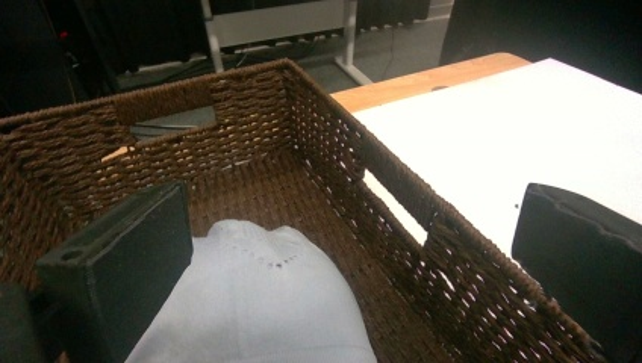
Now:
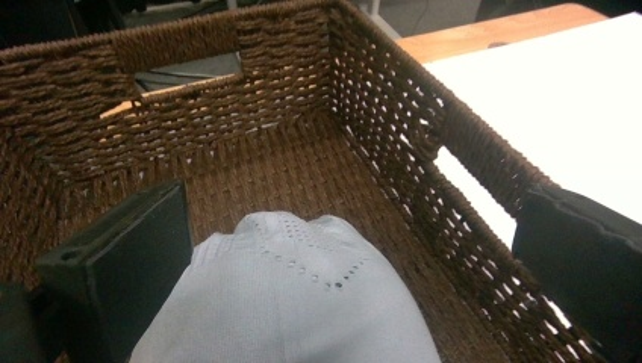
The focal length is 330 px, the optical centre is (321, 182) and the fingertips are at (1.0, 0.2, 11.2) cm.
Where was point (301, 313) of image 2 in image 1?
[248, 282]
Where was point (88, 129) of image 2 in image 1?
[91, 170]
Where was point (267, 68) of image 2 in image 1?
[236, 117]
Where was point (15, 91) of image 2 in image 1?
[38, 142]
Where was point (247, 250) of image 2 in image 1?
[213, 245]
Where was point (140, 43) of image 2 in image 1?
[135, 102]
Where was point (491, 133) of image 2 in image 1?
[387, 153]
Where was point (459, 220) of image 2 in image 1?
[383, 222]
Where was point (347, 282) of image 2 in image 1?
[286, 264]
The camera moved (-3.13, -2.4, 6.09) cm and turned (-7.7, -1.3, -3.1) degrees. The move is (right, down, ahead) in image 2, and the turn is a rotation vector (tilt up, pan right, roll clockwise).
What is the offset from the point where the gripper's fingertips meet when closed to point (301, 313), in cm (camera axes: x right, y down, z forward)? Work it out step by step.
In image 1: (248, 282)
Lens distortion: small
Without the rotation = (248, 282) rotated by (7.7, 1.3, 3.1) degrees = (254, 231)
Parallax in y = 231 - 313 = -82 px
Pixels from centre = 231 - 182 = 49 px
Depth = (focal length * move down - pixels from centre * move ahead) / parallax = (330 * (-2.4) - 49 * 6.09) / (-82) = (-792 - 298.41) / (-82) = -1090.41 / (-82) = 13.3 cm
Right of the camera = (x - centre x) * depth / focal length = (301 - 321) * 13.3 / 330 = -0.8 cm
Down from the camera = (y - centre y) * depth / focal length = (313 - 182) * 13.3 / 330 = 5.3 cm
From the fingertips = (right, down, depth) - fingertips = (-0.8, 5.3, 13.3) - (1.0, 0.2, 11.2) = (-1.8, 5.1, 2.1) cm
Between the fingers? no
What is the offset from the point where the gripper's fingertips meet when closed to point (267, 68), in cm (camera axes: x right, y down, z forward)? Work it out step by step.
In image 1: (236, 117)
Lens distortion: small
Without the rotation = (236, 117) rotated by (7.7, 1.3, 3.1) degrees = (246, 65)
Parallax in x = 246 - 267 = -21 px
Pixels from centre = 246 - 321 = -75 px
Depth = (focal length * move right - pixels from centre * move ahead) / parallax = (330 * (-3.13) - (-75) * 6.09) / (-21) = (-1032.9 - (-456.75)) / (-21) = -576.15 / (-21) = 27.4 cm
Right of the camera = (x - centre x) * depth / focal length = (267 - 321) * 27.4 / 330 = -4.5 cm
Down from the camera = (y - centre y) * depth / focal length = (68 - 182) * 27.4 / 330 = -9.5 cm
From the fingertips = (right, down, depth) - fingertips = (-4.5, -9.5, 27.4) - (1.0, 0.2, 11.2) = (-5.5, -9.7, 16.2) cm
Between the fingers? no
